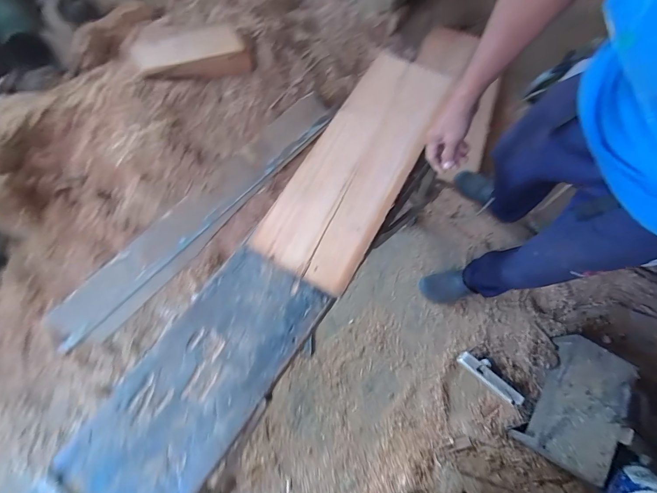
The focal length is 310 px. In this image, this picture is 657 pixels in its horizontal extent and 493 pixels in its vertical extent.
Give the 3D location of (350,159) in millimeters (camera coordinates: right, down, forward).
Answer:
(58, -226, 811)

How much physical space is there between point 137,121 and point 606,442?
5.717 feet

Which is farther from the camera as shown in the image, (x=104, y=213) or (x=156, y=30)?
(x=156, y=30)

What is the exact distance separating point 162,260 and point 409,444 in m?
1.062

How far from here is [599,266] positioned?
0.574m

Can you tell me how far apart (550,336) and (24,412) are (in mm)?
1825

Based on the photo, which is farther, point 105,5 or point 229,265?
point 105,5

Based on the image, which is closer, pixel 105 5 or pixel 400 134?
pixel 400 134

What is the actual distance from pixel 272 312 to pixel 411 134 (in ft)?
1.920

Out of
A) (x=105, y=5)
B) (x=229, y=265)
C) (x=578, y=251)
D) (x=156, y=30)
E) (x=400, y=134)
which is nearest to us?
(x=578, y=251)

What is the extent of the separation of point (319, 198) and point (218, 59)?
812 millimetres

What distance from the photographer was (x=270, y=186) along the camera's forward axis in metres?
1.218

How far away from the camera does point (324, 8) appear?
4.806 ft

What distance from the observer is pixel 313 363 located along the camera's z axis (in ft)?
3.619

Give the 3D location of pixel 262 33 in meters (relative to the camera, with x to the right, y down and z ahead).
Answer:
(-0.266, -0.853, 1.255)

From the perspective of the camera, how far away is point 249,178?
1.185 meters

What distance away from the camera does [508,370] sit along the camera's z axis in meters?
1.076

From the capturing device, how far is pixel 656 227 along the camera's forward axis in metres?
0.466

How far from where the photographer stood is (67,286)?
110.3 cm

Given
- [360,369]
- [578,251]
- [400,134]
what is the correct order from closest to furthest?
[578,251], [400,134], [360,369]

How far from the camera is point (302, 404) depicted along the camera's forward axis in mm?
1056

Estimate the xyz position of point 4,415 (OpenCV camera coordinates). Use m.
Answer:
(-1.089, 0.568, 1.055)

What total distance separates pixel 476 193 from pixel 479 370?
64.9cm
